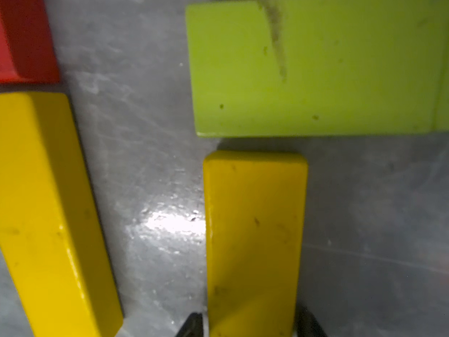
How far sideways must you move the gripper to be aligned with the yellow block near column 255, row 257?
right: 4 mm
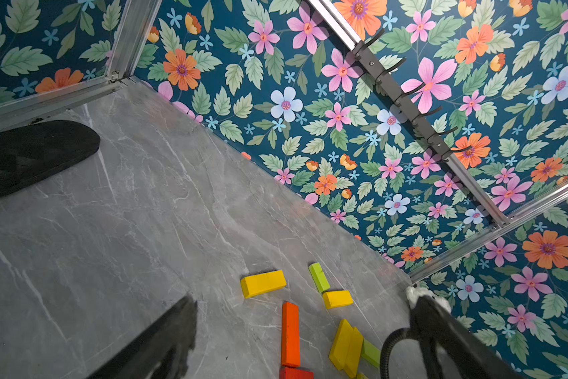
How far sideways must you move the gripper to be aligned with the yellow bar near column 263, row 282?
left: 85 mm
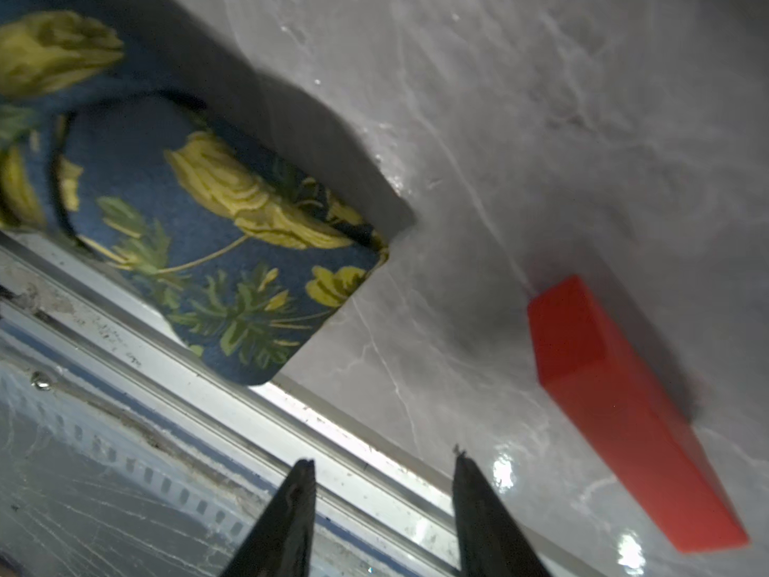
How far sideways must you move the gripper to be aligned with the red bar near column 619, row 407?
right: 52 mm
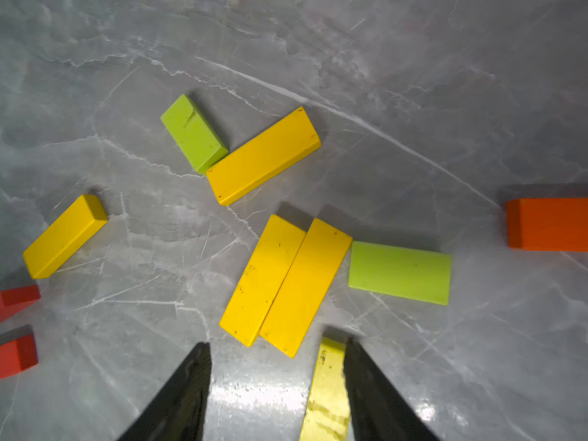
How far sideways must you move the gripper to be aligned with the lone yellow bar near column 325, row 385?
right: 38 mm
